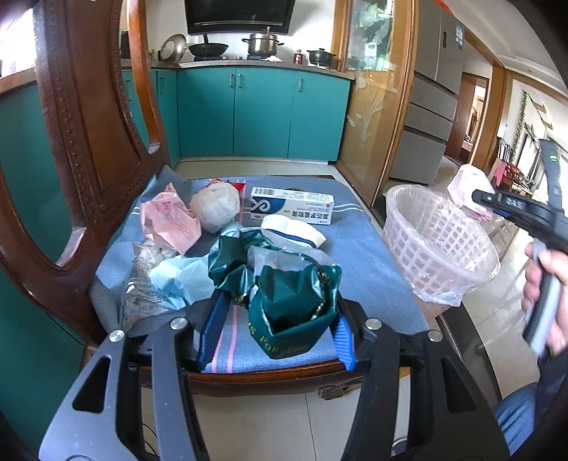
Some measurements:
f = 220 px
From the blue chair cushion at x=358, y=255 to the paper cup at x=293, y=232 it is 105 mm.
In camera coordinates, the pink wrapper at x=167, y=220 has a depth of 238 mm.
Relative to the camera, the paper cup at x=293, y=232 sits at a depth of 297 mm.
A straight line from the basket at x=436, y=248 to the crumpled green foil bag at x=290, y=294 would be 283 mm long.
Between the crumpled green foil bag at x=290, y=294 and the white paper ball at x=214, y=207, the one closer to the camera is the crumpled green foil bag.
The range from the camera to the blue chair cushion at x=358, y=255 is 303 mm.
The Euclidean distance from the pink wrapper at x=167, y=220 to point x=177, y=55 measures 1699 mm.
